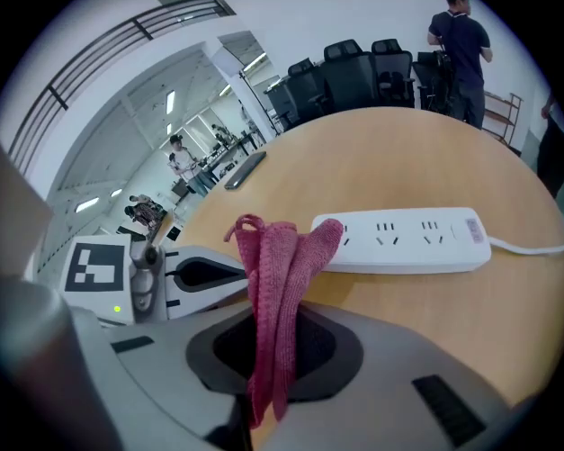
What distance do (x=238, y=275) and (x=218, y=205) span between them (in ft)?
0.997

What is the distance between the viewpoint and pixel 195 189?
2.301 m

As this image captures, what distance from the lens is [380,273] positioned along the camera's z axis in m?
0.109

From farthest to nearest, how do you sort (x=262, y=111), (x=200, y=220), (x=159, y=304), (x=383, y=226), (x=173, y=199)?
1. (x=173, y=199)
2. (x=262, y=111)
3. (x=200, y=220)
4. (x=383, y=226)
5. (x=159, y=304)

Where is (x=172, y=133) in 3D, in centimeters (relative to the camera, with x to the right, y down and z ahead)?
(-469.3, -406.7, 430.1)

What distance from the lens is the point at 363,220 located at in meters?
0.136

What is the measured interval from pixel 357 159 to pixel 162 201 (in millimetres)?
7193

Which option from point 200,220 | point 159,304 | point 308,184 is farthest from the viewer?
point 200,220

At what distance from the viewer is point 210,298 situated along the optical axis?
0.111 m

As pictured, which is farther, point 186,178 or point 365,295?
point 186,178

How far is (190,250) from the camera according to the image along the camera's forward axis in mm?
151

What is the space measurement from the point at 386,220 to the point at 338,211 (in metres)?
0.064

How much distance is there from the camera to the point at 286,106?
1756 millimetres

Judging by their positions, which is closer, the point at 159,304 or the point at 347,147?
the point at 159,304

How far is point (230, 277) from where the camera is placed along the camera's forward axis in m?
0.139

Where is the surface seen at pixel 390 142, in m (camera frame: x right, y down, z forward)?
(0.212, -0.163, 0.205)

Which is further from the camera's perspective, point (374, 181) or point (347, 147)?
point (347, 147)

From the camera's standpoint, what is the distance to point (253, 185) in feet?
1.115

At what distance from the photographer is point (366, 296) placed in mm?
106

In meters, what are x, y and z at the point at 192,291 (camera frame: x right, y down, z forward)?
(-0.086, 0.062, 0.107)

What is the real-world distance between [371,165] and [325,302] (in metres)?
0.219

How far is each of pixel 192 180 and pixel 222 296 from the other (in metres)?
2.745

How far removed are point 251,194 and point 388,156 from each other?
0.290 m
